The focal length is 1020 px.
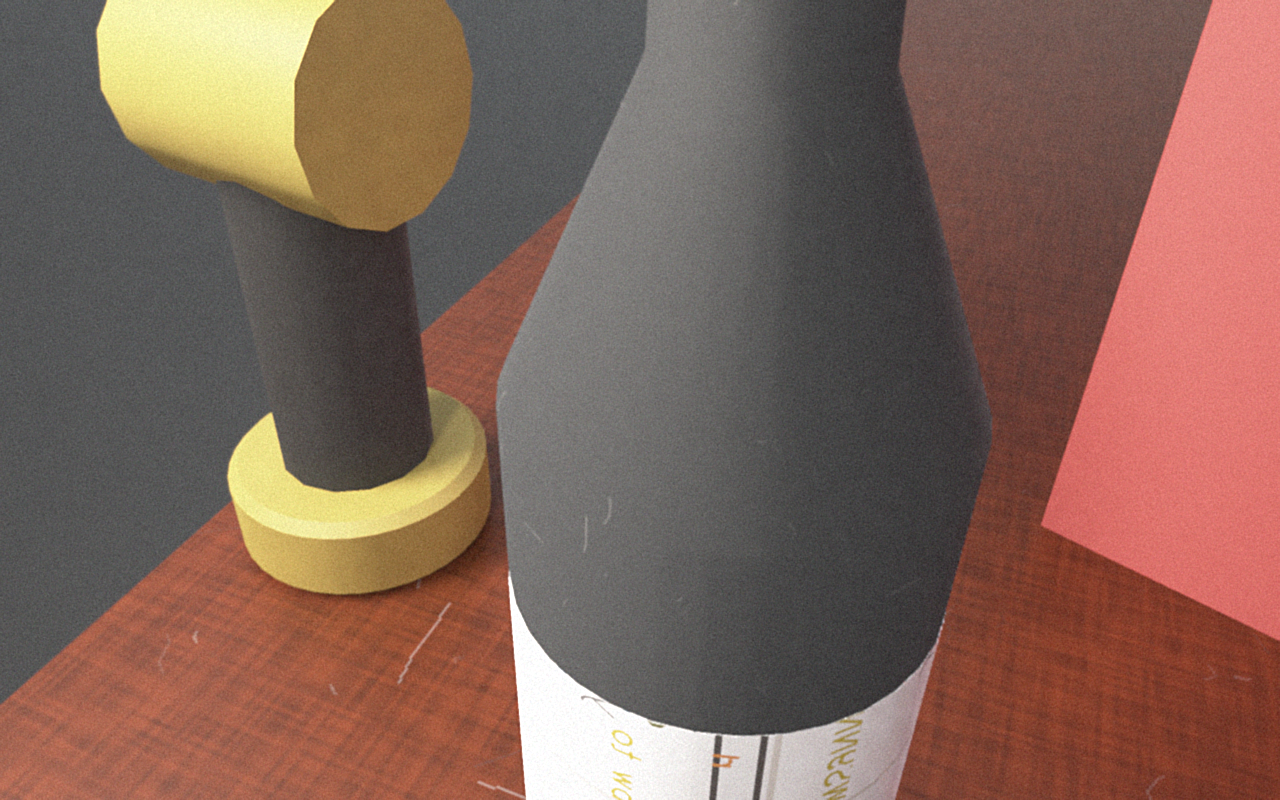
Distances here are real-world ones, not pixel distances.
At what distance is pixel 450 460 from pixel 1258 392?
278mm

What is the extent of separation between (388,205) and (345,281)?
32 millimetres

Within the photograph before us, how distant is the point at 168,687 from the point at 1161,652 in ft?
1.116

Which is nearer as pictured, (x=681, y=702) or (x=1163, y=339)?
(x=681, y=702)

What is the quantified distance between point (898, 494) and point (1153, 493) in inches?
11.28

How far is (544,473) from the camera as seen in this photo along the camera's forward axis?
138 millimetres

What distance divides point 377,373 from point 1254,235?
0.282 meters

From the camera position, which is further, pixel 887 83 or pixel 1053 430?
pixel 1053 430

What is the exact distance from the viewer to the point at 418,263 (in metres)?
2.332

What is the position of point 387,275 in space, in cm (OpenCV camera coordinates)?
(-8.2, -4.1, 33.2)

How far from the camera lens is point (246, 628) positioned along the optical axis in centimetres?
35.9

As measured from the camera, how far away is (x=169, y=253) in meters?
2.352

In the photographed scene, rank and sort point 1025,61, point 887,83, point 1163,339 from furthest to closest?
point 1025,61 → point 1163,339 → point 887,83

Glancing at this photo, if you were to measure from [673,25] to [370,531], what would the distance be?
0.888ft

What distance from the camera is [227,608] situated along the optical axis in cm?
36.7

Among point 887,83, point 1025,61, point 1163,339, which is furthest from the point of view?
point 1025,61

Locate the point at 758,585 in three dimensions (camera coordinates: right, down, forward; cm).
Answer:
(1.5, 2.4, 13.1)

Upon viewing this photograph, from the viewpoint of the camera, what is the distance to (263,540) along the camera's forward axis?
364 millimetres

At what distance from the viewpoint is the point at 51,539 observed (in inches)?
62.06

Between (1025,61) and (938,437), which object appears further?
(1025,61)

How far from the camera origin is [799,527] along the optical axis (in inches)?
5.02

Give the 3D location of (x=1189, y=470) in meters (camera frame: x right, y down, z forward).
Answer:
(0.193, 0.025, 0.358)

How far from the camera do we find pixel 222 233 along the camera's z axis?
2439mm
